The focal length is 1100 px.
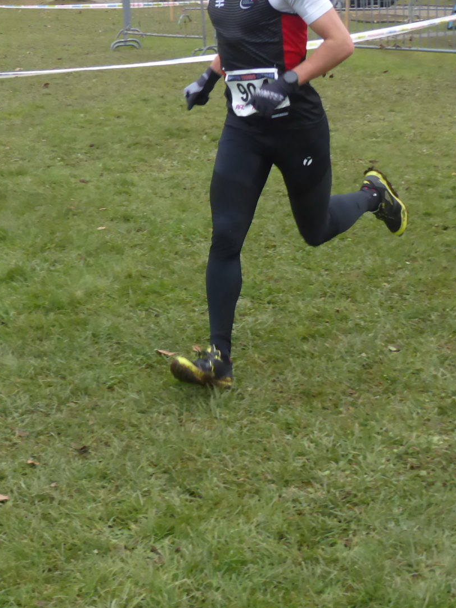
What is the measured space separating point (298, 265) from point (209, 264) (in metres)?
1.81

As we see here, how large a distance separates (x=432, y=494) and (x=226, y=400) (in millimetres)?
1098

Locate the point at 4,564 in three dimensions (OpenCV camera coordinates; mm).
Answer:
(-660, 766, 3332)

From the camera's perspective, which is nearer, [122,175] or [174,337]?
[174,337]

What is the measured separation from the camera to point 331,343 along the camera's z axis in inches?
202

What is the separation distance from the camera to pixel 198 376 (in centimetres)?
451

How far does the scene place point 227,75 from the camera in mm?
4492

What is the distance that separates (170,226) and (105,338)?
200cm

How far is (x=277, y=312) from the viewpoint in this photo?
5.60m

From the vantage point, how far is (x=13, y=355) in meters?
5.02

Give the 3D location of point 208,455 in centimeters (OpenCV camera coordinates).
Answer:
(-7, 54, 403)

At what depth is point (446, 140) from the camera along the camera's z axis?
386 inches

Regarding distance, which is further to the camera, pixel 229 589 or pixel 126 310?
pixel 126 310

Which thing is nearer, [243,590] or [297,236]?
[243,590]

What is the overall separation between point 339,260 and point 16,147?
171 inches

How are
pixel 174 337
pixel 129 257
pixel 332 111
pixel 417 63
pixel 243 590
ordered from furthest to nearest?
pixel 417 63 > pixel 332 111 > pixel 129 257 > pixel 174 337 > pixel 243 590

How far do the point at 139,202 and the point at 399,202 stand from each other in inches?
90.9

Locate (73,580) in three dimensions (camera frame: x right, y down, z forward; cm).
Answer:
(-44, 79, 325)

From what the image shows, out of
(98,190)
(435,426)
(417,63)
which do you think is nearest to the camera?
(435,426)

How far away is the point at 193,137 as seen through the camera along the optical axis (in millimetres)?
10212

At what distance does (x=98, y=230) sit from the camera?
7.07m

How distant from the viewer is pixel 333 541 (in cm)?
343

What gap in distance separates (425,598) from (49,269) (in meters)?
3.74
